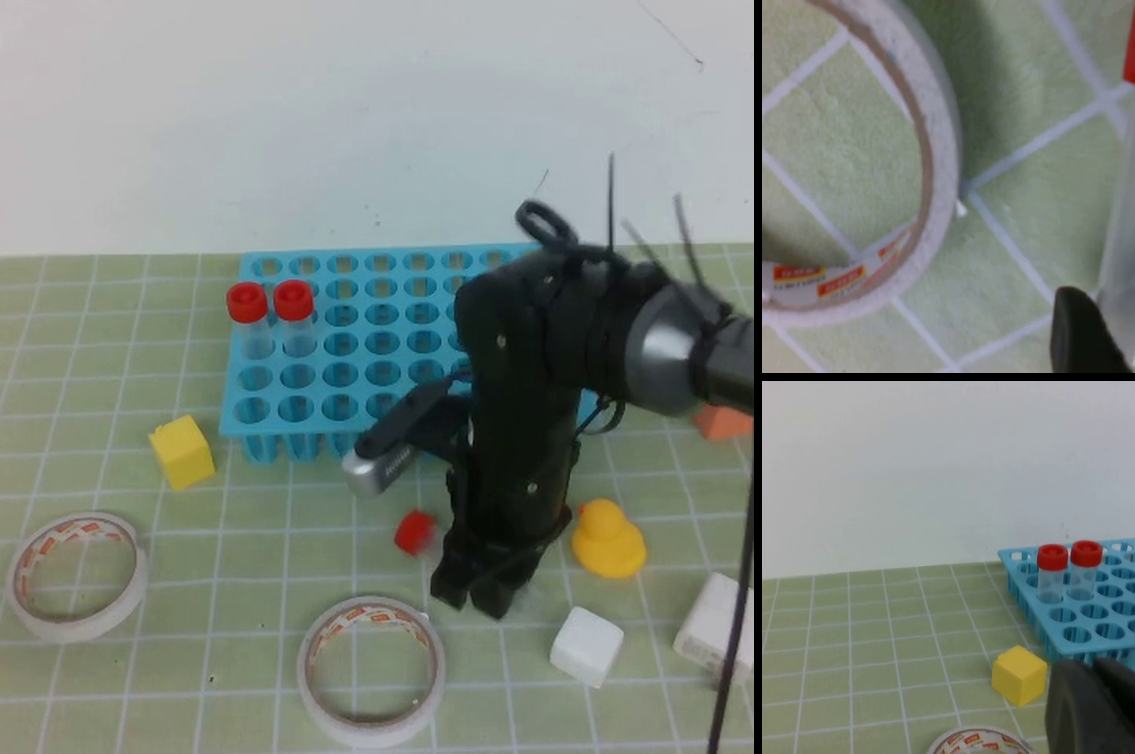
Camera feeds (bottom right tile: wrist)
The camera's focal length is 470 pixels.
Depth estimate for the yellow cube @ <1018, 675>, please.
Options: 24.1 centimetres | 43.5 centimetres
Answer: 43.5 centimetres
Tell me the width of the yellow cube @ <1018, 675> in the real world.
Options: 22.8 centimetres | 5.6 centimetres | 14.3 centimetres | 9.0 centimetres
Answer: 5.6 centimetres
